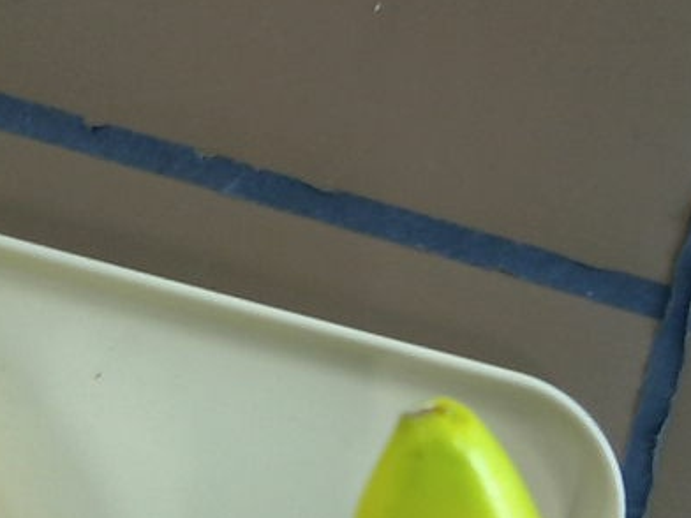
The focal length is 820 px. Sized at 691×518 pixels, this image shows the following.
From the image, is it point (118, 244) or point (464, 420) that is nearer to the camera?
point (464, 420)

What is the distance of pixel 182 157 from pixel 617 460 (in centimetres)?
14.2

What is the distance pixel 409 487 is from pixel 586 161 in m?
0.123

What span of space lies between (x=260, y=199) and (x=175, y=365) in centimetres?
4.9

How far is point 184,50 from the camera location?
225 millimetres

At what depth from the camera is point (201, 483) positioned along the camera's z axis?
216 mm

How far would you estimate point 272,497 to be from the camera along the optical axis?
21.6cm

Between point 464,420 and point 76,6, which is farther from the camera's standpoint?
point 76,6

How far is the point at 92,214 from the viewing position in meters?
0.223

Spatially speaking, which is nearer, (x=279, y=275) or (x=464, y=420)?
(x=464, y=420)

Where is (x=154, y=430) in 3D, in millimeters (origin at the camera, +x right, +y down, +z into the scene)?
(-50, 45, 217)

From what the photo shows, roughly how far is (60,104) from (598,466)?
0.562ft

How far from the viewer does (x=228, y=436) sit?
0.217 meters

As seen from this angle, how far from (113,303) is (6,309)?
1.12 inches

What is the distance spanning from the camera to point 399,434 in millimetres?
146

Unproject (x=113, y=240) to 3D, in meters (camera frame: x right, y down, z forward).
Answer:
(-0.062, -0.005, 0.222)

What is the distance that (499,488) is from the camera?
0.131 m

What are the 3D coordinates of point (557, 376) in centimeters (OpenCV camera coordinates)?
(5.7, 3.1, 21.9)

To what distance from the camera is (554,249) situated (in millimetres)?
220

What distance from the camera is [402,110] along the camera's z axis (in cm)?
22.3

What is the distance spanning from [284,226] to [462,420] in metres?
0.088
